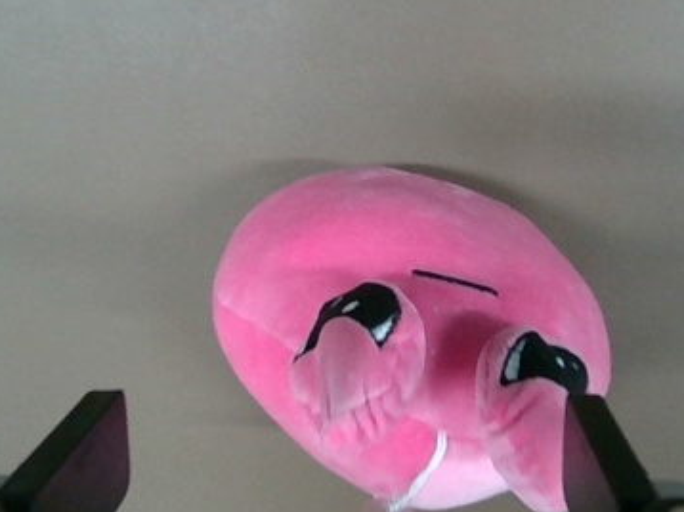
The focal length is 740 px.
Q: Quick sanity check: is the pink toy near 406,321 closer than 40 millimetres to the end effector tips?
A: No
